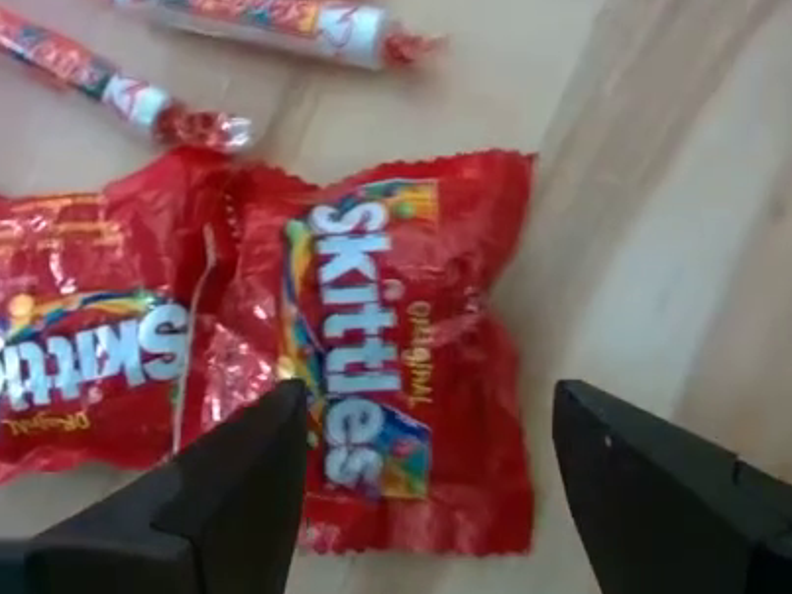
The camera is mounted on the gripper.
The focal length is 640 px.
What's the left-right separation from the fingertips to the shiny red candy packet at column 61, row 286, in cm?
7.4 centimeters to the left, approximately.
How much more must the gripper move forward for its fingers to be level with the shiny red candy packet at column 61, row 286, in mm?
25 millimeters in the pointing direction.
